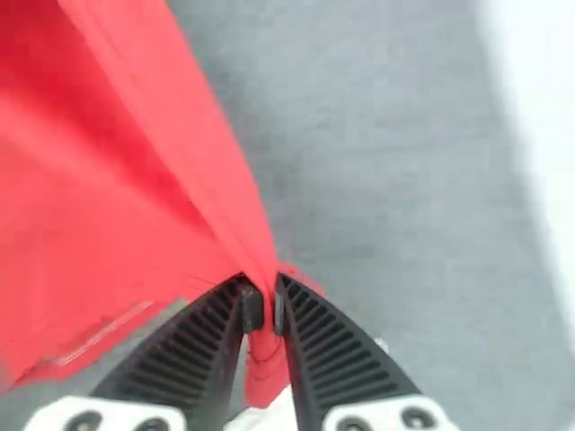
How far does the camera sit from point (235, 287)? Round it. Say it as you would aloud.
twelve centimetres

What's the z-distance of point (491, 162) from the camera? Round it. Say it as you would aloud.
forty-one centimetres

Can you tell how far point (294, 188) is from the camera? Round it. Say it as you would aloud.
thirty-two centimetres

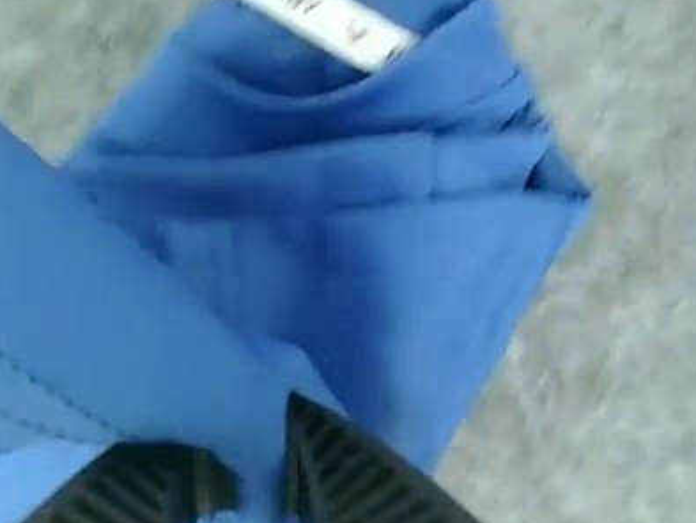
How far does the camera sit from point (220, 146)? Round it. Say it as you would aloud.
seventeen centimetres

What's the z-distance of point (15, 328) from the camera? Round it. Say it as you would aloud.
ten centimetres

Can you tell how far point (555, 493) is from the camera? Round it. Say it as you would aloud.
twenty-two centimetres

